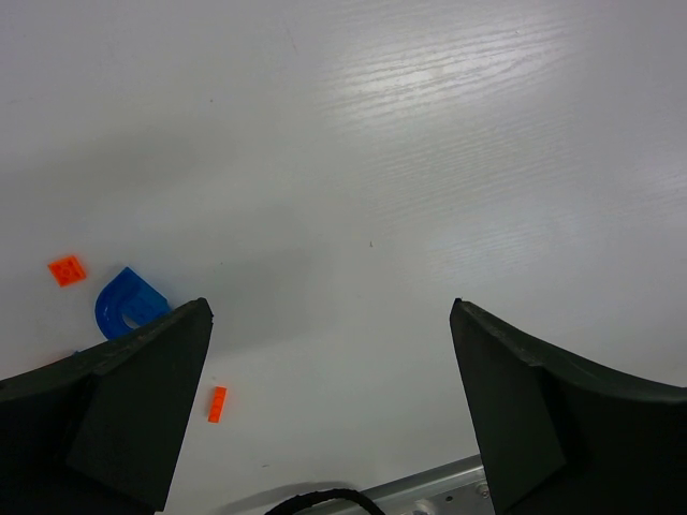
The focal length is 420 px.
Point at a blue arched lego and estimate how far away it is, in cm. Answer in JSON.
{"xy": [130, 297], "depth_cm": 26.0}
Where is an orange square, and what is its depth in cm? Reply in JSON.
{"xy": [68, 270], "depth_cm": 26.0}
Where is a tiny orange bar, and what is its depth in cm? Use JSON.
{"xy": [220, 392], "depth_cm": 29.9}
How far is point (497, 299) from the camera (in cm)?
31.3
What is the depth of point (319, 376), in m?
0.310
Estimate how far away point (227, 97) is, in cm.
24.5
